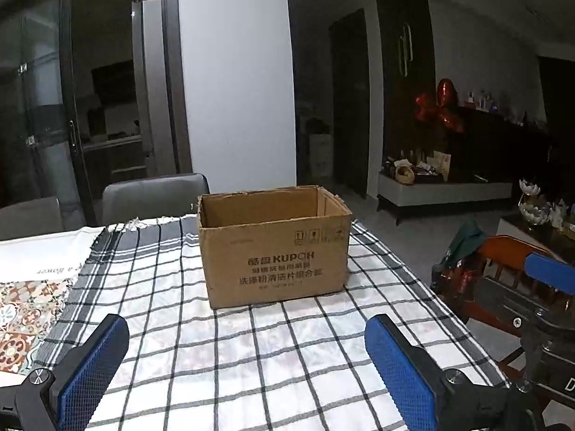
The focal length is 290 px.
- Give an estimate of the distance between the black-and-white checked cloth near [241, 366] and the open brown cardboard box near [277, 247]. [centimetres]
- 17.9 cm
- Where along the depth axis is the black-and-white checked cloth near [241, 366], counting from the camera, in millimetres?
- 359 mm
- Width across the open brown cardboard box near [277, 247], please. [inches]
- 9.0 in
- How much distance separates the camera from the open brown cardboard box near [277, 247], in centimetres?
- 42.2 cm
